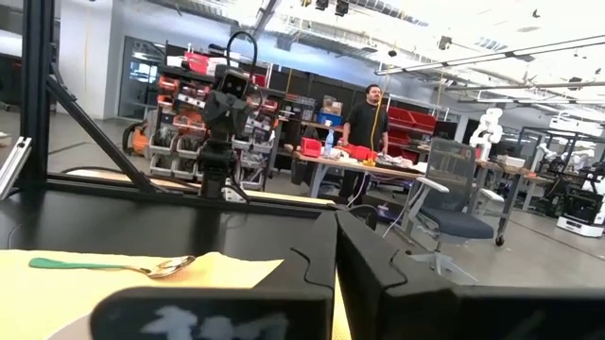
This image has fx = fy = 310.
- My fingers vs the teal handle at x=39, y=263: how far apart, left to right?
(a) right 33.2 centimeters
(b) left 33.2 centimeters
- b
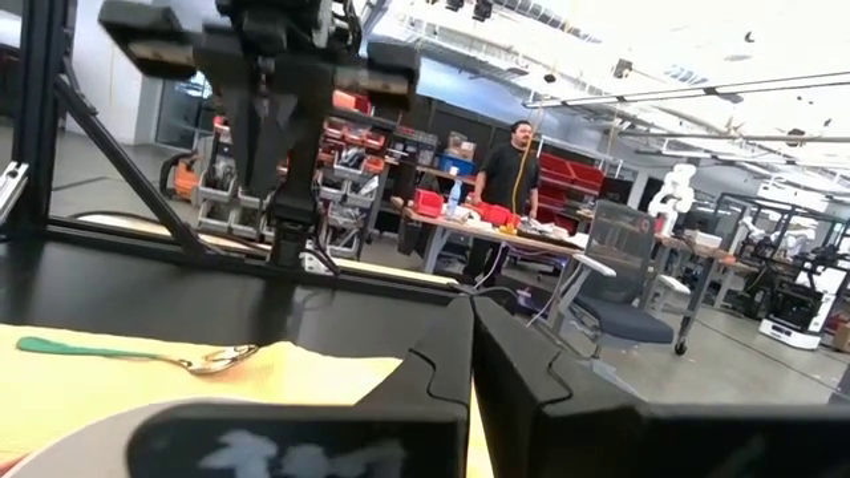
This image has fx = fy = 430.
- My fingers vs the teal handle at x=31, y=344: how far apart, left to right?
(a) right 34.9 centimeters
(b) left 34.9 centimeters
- b
